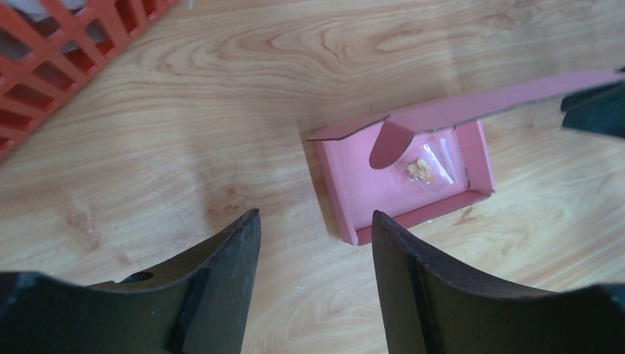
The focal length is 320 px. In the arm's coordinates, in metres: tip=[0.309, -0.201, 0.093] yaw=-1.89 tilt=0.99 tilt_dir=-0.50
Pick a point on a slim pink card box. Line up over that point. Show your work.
Slim pink card box: at (363, 144)
Spot straight below the gripper: (285, 212)
Gap right in the picture ≈ 0.060 m
Gap up in the picture ≈ 0.052 m
Picture right, in the arm's axes = (cos(yaw), sin(yaw)) = (cos(-1.89), sin(-1.89)) = (-0.314, -0.949)
Picture up, in the arm's axes = (-sin(yaw), cos(yaw)) = (0.949, -0.314)
Move = gap right × picture right + gap up × picture up = 0.060 × (-0.314, -0.949) + 0.052 × (0.949, -0.314) = (0.031, -0.073) m
Goal = tip + move = (0.309, -0.201) + (0.031, -0.073) = (0.340, -0.274) m
Length of the move = √(0.031² + (-0.073)²) = 0.079 m
Lined up to begin with (within 0.02 m)? 0.079 ≥ 0.02, so no
